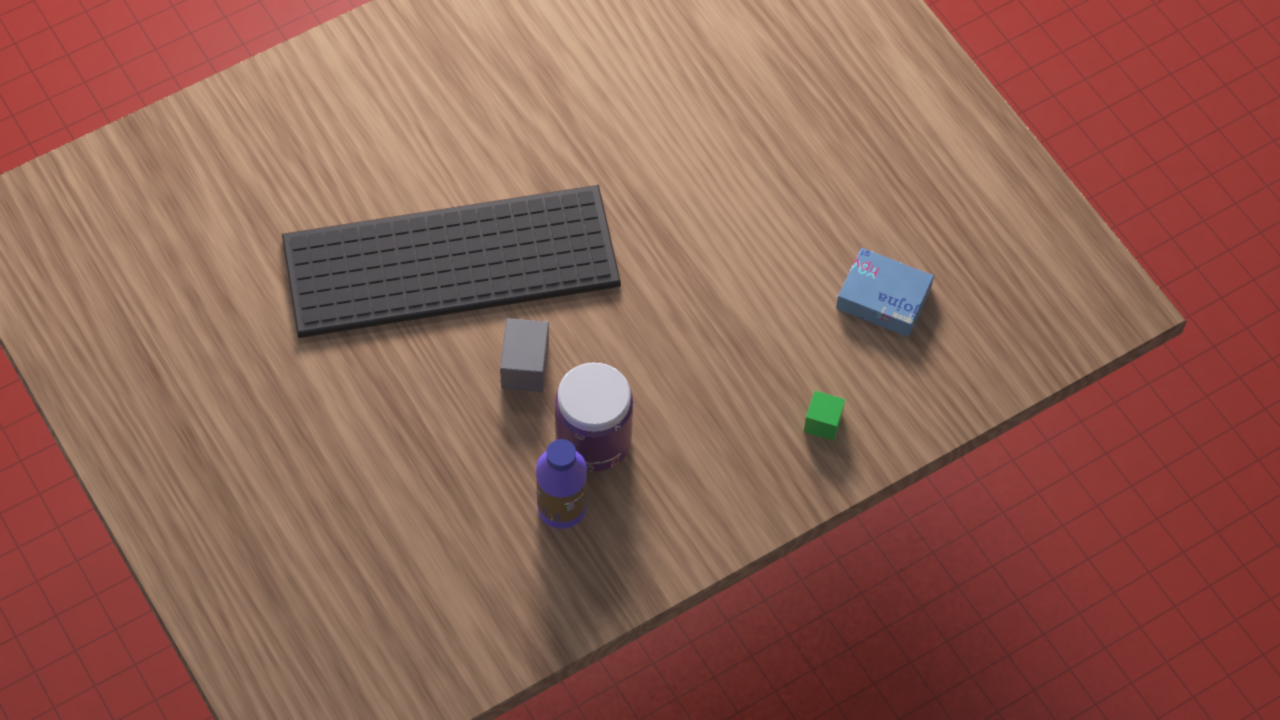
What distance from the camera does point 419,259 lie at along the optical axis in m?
2.920

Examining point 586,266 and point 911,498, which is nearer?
point 586,266

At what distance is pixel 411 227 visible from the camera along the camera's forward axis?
2.943 metres

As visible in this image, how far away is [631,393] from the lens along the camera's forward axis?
9.075 ft

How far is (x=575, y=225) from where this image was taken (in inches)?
115.96

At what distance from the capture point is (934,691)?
137.15 inches

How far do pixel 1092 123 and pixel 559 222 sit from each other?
4.133ft

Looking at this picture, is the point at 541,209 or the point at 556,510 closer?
the point at 556,510

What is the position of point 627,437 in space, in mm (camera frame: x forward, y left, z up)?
(2785, 13, -81)

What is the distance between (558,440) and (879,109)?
2.060 feet

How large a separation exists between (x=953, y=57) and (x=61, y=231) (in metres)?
1.040

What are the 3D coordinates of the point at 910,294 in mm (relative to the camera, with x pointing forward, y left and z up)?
(2898, -296, 72)

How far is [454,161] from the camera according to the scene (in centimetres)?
300.4

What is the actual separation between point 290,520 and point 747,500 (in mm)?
481

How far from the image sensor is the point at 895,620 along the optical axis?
3532 mm

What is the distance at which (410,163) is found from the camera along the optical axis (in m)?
3.001
